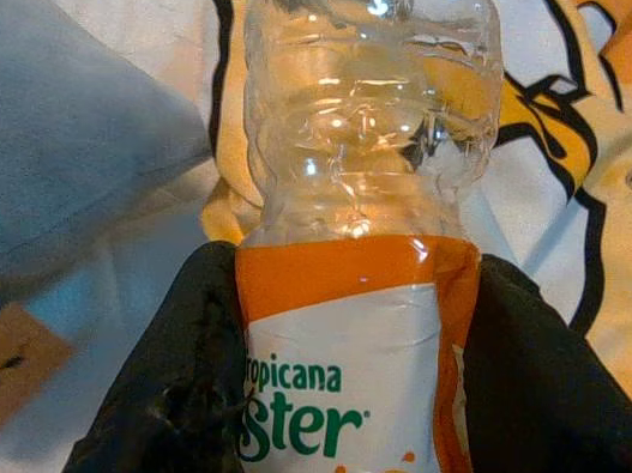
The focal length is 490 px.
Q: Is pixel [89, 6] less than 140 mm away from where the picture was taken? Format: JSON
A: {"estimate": false}
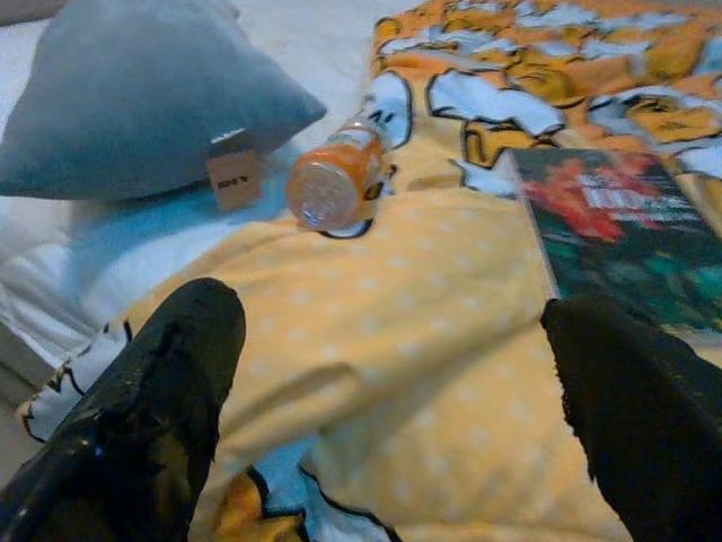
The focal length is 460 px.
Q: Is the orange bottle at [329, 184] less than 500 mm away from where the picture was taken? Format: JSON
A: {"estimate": true}
